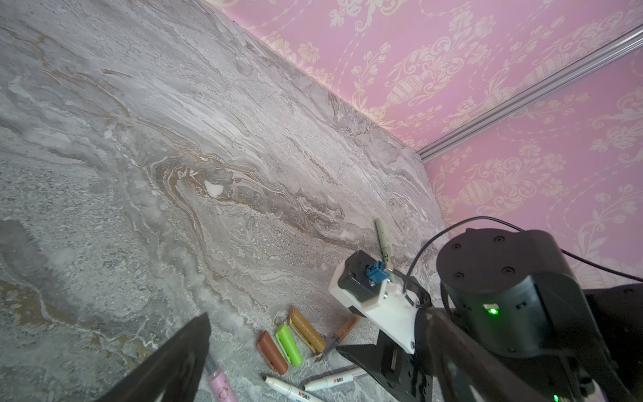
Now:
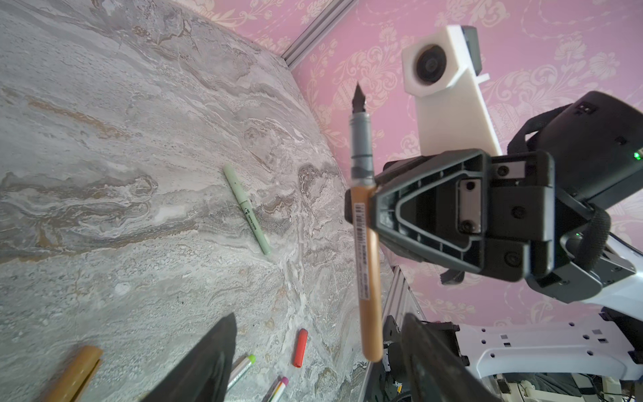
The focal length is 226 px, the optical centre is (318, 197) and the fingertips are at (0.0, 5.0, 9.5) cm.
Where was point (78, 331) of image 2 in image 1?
[307, 277]
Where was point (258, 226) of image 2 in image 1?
[392, 270]
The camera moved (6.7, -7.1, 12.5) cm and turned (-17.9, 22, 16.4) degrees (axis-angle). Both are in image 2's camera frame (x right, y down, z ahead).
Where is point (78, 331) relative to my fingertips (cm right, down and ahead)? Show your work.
In image 1: (307, 277)
Lens distortion: small
With the camera's turn undone = (307, 277) rotated by (17.9, -22, -16.4) degrees = (232, 219)
Parallax in x = 232 - 78 = 154 px
Pixels from centre = 232 - 318 = -86 px
Depth = (focal length · move right - pixels from centre · move ahead) / parallax = (226 · 6.7 - (-86) · 12.5) / 154 = (1514.2 - (-1075)) / 154 = 2589.2 / 154 = 16.8 cm
Right of the camera ≈ -18.0 cm
Down from the camera ≈ 9.3 cm
From the fingertips = (right, down, depth) - fingertips = (-18.0, 9.3, 16.8) - (0.0, 5.0, 9.5) = (-18.0, 4.3, 7.3) cm
Between the fingers? no
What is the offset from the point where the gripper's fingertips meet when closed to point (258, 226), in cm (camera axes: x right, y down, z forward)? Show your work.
In image 1: (392, 270)
Lens distortion: small
With the camera's turn undone = (392, 270) rotated by (17.9, -22, -16.4) degrees = (308, 186)
Parallax in x = 308 - 258 = 50 px
Pixels from centre = 308 - 318 = -10 px
Depth = (focal length · move right - pixels from centre · move ahead) / parallax = (226 · 6.7 - (-10) · 12.5) / 50 = (1514.2 - (-125)) / 50 = 1639.2 / 50 = 32.8 cm
Right of the camera ≈ -8.8 cm
Down from the camera ≈ 3.9 cm
From the fingertips = (right, down, depth) - fingertips = (-8.8, 3.9, 32.8) - (0.0, 5.0, 9.5) = (-8.8, -1.1, 23.3) cm
Between the fingers? no
